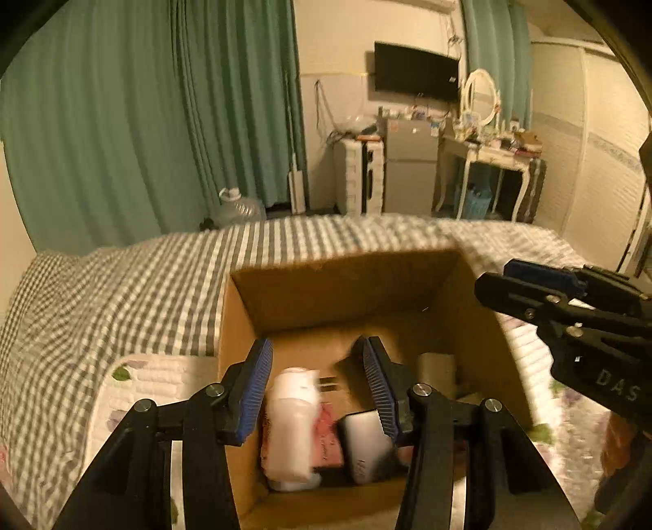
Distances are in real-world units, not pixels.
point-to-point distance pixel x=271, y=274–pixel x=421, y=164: 1.75 m.
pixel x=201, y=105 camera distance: 1.49 m.
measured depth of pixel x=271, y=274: 0.21 m.
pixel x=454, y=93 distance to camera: 1.39 m.
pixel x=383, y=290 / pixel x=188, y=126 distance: 2.09 m.
